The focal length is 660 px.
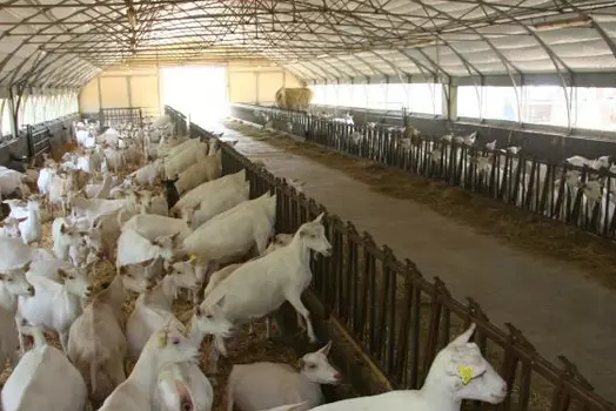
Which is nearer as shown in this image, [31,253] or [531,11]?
[31,253]

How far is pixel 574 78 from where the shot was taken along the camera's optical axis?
20.1 m

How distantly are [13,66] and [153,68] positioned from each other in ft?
93.3

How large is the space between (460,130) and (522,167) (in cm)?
1311

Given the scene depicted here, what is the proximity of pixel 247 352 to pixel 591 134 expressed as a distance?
15.9 meters

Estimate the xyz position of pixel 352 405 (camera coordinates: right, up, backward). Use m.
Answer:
(0.26, -1.20, -3.91)

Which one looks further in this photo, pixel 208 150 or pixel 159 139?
pixel 159 139

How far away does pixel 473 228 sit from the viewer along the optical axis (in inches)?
418

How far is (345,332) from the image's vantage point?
254 inches

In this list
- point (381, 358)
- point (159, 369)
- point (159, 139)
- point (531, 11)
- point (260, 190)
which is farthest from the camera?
point (159, 139)

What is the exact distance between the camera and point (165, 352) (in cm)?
488

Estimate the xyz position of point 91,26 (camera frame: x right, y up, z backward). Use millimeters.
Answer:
(-7328, 6062, -23100)

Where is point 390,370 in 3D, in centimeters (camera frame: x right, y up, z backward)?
(70, -139, -548)

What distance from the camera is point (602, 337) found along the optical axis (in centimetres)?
606

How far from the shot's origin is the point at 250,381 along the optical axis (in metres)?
5.45

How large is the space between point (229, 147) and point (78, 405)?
11071 millimetres

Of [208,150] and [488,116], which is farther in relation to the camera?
[488,116]

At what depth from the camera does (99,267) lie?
1028cm

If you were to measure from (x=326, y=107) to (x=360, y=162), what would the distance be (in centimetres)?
2838

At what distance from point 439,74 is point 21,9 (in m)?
18.0

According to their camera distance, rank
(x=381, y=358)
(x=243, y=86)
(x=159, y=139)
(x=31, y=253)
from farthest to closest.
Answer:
(x=243, y=86) > (x=159, y=139) > (x=31, y=253) > (x=381, y=358)

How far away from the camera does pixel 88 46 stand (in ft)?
93.2

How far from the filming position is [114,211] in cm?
1107
